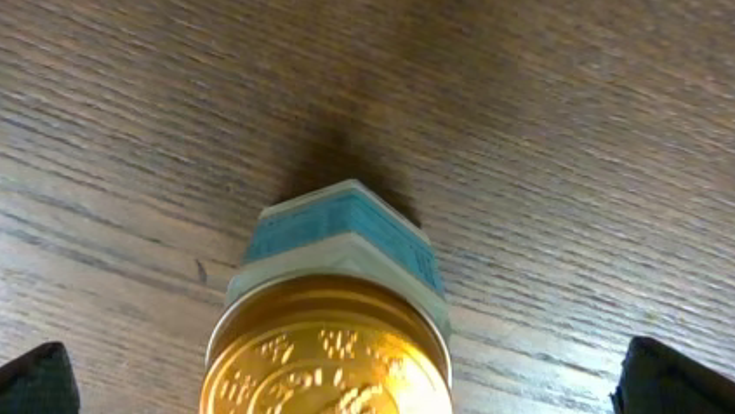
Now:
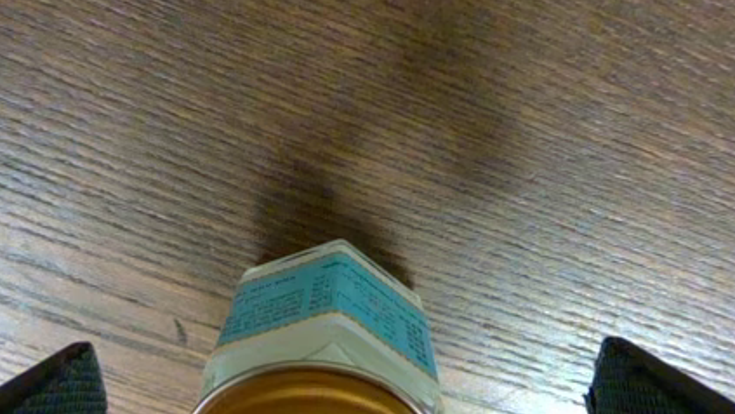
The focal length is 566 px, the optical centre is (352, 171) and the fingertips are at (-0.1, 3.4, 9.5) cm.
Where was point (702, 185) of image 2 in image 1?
[694, 126]
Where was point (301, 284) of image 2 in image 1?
[317, 213]
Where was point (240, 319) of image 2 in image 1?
[260, 245]
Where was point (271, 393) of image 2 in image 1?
[293, 296]
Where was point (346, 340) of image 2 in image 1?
[360, 256]
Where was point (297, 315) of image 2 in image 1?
[315, 237]
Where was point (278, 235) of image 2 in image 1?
[294, 177]
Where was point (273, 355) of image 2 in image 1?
[293, 267]
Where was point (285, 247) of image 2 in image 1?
[301, 188]
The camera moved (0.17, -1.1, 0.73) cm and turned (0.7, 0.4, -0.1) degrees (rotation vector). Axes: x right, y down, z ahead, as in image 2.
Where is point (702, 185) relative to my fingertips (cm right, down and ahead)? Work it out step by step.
Same point in image 1: (694, 126)
Lens distortion: small
With the camera's turn undone = (694, 126) rotated by (-0.7, -0.4, 0.1) degrees = (688, 134)
Shift in y = 134 - 185 = -51 px
Pixels from centre = 134 - 171 = -37 px
Depth = (focal length · move down - pixels from centre · move ahead) / shift = (566 · (-1.1) - (-37) · 0.73) / (-51) = (-622.6 - (-27.01)) / (-51) = -595.59 / (-51) = 11.7 cm
Right of the camera = (x - centre x) · depth / focal length = (702 - 352) · 11.7 / 566 = 7.2 cm
Down from the camera = (y - centre y) · depth / focal length = (185 - 171) · 11.7 / 566 = 0.3 cm
From the fingertips = (right, down, depth) - fingertips = (7.2, 0.3, 11.7) - (-0.1, 3.4, 9.5) = (7.3, -3.1, 2.2) cm
Would the fingertips close on that exact spot? no
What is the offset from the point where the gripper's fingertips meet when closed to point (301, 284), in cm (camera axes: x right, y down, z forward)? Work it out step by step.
Same point in image 1: (317, 213)
Lens distortion: small
With the camera's turn undone = (317, 213) rotated by (-0.7, -0.4, 0.1) degrees = (313, 220)
Shift in y = 220 - 284 = -64 px
Pixels from centre = 220 - 171 = 49 px
Depth = (focal length · move down - pixels from centre · move ahead) / shift = (566 · (-1.1) - 49 · 0.73) / (-64) = (-622.6 - 35.77) / (-64) = -658.37 / (-64) = 10.3 cm
Right of the camera = (x - centre x) · depth / focal length = (301 - 352) · 10.3 / 566 = -0.9 cm
Down from the camera = (y - centre y) · depth / focal length = (284 - 171) · 10.3 / 566 = 2.1 cm
From the fingertips = (right, down, depth) - fingertips = (-0.9, 2.1, 10.3) - (-0.1, 3.4, 9.5) = (-0.8, -1.3, 0.8) cm
Would the fingertips close on that exact spot? maybe
